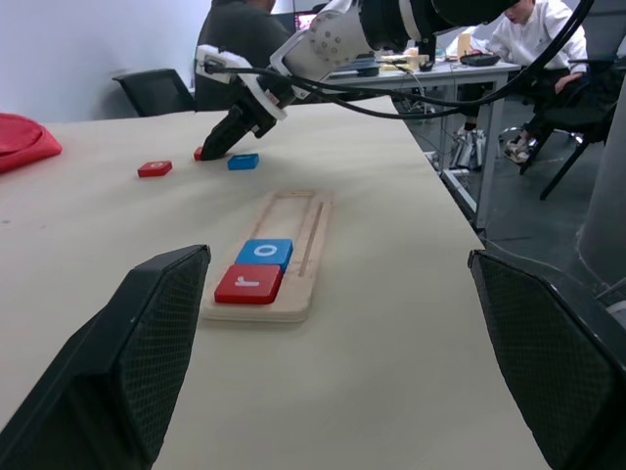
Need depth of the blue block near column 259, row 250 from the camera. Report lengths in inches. around 8.8 in
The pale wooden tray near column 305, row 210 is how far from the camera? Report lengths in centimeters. around 29.2 cm
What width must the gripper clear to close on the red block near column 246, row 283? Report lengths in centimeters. around 3.1 cm
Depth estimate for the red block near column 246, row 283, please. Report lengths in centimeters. around 19.7 cm
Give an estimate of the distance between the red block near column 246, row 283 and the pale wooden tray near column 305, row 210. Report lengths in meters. around 0.108 m
